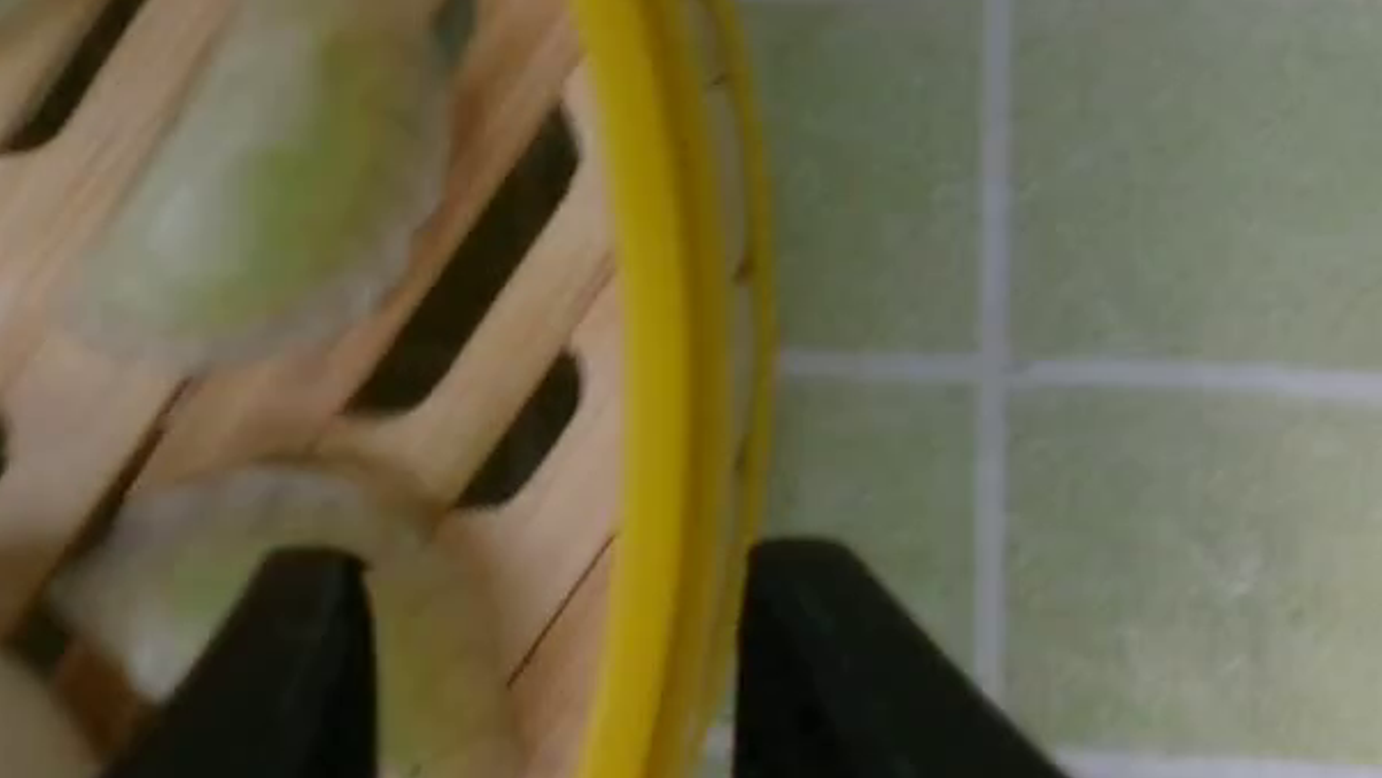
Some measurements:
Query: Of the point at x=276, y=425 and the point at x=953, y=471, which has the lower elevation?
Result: The one that's lower is the point at x=953, y=471.
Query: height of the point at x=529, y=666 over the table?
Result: The point at x=529, y=666 is 0.031 metres above the table.
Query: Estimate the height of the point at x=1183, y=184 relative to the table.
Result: The point at x=1183, y=184 is 0.000 metres above the table.
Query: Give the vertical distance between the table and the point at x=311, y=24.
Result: Relative to the table, the height of the point at x=311, y=24 is 0.038 metres.
